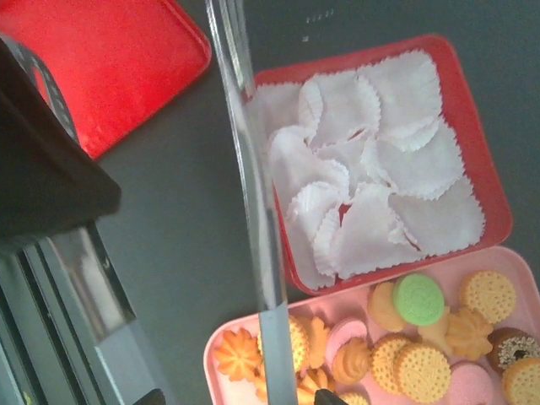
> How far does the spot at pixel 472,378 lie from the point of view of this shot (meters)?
0.337 metres
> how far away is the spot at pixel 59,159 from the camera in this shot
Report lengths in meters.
0.104 metres
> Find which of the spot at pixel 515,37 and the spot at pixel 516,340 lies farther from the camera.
The spot at pixel 515,37
